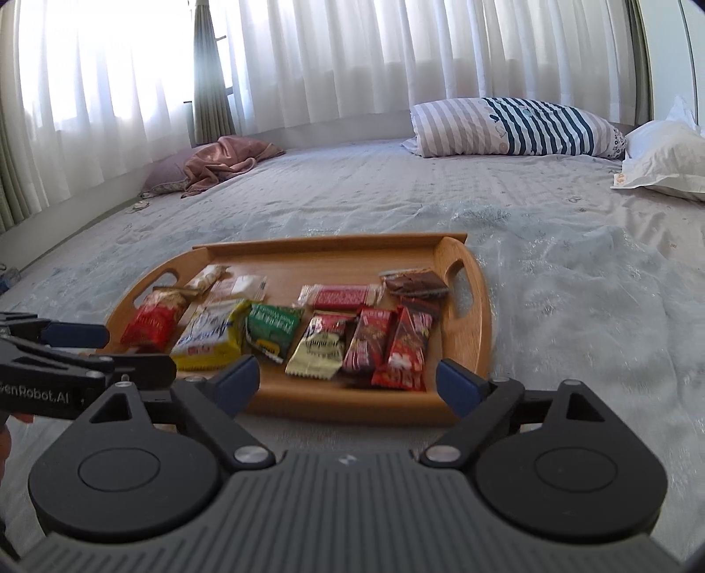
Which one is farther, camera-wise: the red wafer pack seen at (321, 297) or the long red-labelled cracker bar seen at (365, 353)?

the red wafer pack

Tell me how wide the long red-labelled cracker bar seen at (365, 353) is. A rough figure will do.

approx. 24mm

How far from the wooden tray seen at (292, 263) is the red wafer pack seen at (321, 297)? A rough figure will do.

approx. 102mm

